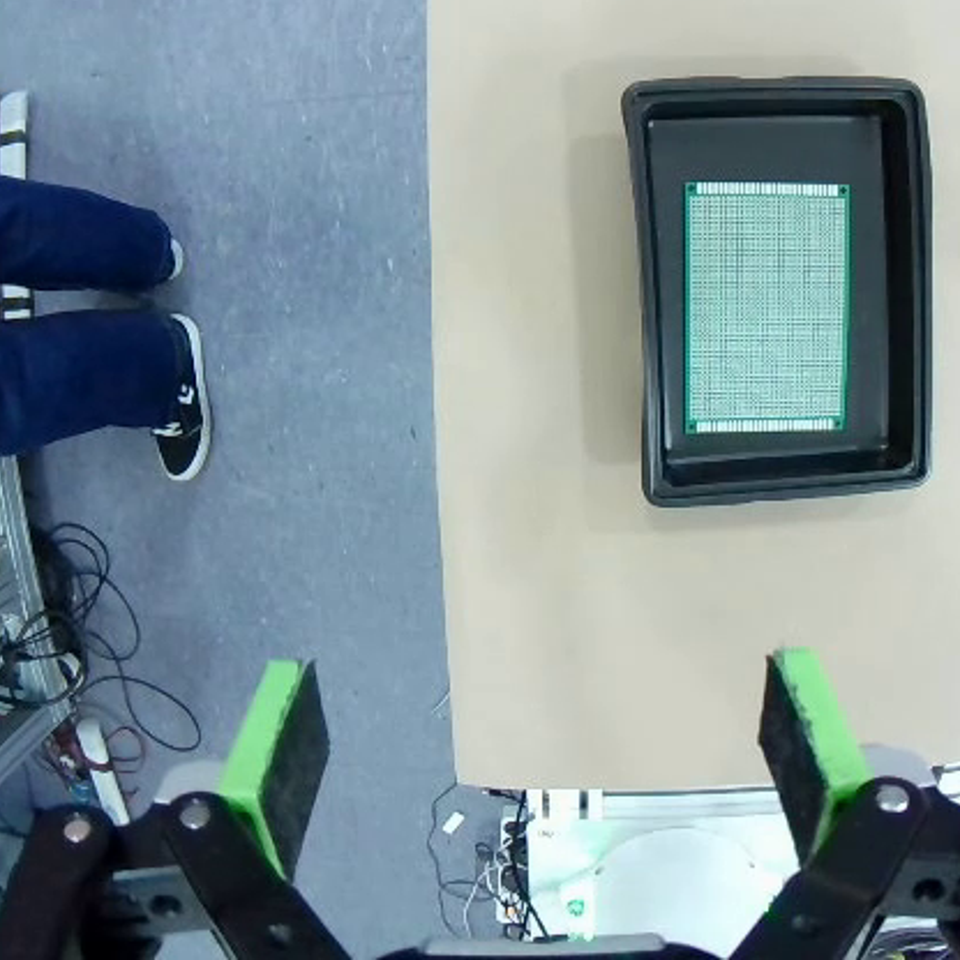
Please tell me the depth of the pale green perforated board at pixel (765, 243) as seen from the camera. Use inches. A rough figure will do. 15
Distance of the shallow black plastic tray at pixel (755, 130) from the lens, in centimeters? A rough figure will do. 36
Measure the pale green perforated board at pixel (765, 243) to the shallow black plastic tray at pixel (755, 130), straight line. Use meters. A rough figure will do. 0.05
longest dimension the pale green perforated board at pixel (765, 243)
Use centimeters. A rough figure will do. 12
